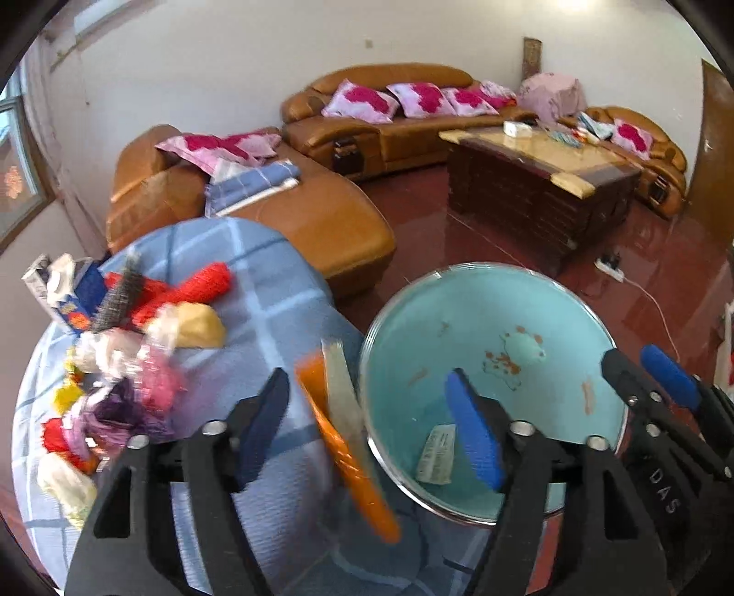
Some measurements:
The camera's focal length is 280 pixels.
What's the range from the camera to the blue checked cloth at (271,293)? Answer in a sentence. It's roughly 23.9 cm from the lens.
Need depth of the light blue bin at (486,348) from the camera. Tell me briefly. About 34.4 cm from the camera.
Which is farther from the spot the photo was taken from, the spot at (206,126) or the spot at (482,333)? Answer in a sentence. The spot at (206,126), it's more distant.
Need depth of the spot at (265,280) from the camera. Tell me briefly. About 25.3 cm from the camera.
which is nearer, the spot at (288,137) or the spot at (294,529)
Answer in a sentence. The spot at (294,529) is nearer.
